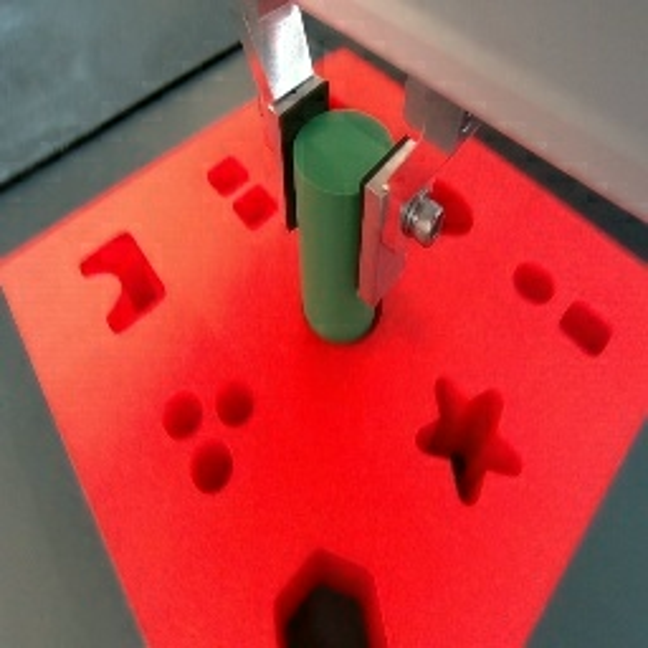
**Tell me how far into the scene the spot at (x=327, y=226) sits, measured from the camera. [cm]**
Approximately 12.7 cm.

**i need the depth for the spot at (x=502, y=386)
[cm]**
Approximately 15.5 cm.

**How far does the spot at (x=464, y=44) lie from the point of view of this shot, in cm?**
Approximately 6.9 cm.

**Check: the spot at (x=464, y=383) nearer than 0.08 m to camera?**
No.

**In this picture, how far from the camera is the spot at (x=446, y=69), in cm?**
Approximately 7.4 cm.

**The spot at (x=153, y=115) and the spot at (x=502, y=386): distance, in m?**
Approximately 0.307 m.

